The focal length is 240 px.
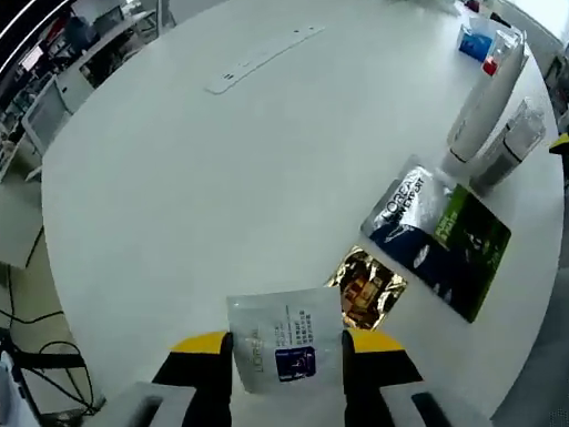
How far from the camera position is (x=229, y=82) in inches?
13.44

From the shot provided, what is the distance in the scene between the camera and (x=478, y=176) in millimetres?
210

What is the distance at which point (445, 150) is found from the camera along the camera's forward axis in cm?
23.4

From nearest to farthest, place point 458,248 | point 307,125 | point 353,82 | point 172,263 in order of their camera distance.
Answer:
point 458,248
point 172,263
point 307,125
point 353,82

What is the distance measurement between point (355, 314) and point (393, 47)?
1.535 feet

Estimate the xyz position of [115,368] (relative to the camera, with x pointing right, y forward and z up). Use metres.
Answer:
(-0.218, 0.191, -0.194)

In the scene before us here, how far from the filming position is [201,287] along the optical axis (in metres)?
0.217

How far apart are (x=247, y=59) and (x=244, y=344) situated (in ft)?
1.453

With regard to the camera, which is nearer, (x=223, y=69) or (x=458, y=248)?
(x=458, y=248)

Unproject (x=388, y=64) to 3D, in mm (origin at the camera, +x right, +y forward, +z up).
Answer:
(175, 312, 255)

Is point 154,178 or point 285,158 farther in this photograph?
point 154,178

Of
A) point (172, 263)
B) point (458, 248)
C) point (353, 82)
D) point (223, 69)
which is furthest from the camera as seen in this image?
point (223, 69)

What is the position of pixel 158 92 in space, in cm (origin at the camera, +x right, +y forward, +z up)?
(-25.7, 38.2, 24.9)

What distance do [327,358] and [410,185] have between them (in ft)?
0.628

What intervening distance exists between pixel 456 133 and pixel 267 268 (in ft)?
0.782

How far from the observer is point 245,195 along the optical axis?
0.817 ft

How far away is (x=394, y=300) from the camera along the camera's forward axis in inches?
7.27

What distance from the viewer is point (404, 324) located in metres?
0.174

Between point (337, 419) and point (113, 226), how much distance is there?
0.359 m

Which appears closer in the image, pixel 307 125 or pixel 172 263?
pixel 172 263

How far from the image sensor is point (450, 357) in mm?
150

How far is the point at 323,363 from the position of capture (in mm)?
106

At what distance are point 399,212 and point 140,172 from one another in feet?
1.124
